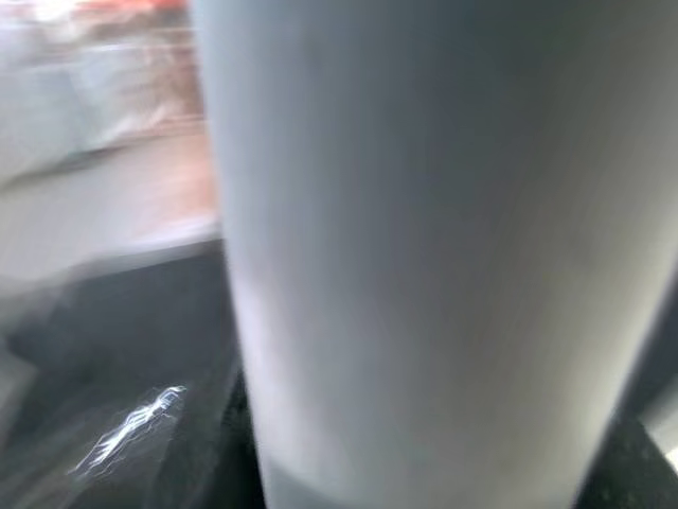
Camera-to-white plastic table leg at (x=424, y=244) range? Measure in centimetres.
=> around 4.5cm
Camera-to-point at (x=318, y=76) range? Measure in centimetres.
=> around 4.1cm
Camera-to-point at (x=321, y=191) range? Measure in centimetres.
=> around 4.5cm
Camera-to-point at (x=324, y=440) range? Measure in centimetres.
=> around 6.0cm
